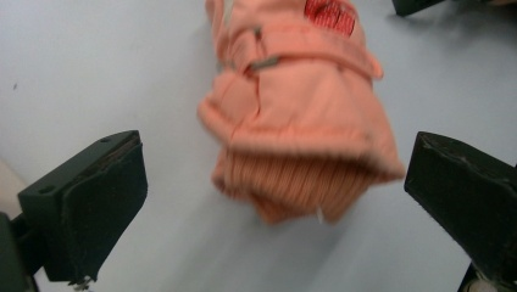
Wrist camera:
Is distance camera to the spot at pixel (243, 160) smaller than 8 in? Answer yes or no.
yes
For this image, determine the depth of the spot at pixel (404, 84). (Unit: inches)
about 9 in
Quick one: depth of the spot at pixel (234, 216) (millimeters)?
about 175 mm
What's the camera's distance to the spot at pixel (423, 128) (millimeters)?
about 214 mm
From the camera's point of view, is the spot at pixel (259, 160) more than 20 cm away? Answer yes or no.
no
